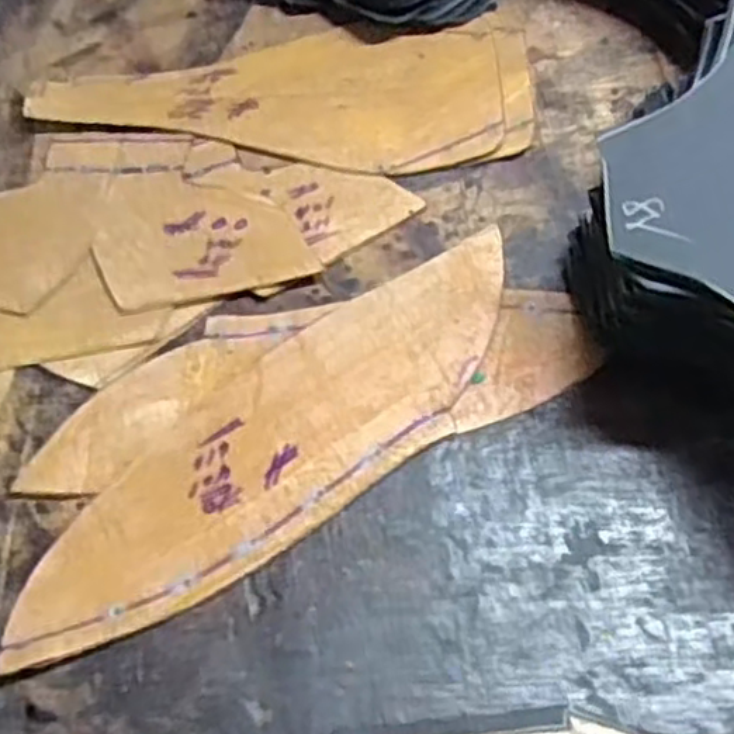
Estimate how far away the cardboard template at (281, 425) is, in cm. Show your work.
Edges: (0, 659), (503, 279)
Real size ≈ 21.9 cm
Size in the image = √((503 − 0)² + (659 − 279)²) = 630 px
Focal length ≈ 930 px
Depth = focal length × real size ÷ size in the image = 930 × 21.9 ÷ 630 = 32.3 cm
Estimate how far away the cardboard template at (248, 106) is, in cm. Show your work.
Edges: (21, 109), (535, 99)
Real size ≈ 22.7 cm
Size in the image = √((535 − 21)² + (109 − 99)²) = 514 px
Depth = focal length × real size ÷ size in the image = 930 × 22.7 ÷ 514 = 41.1 cm
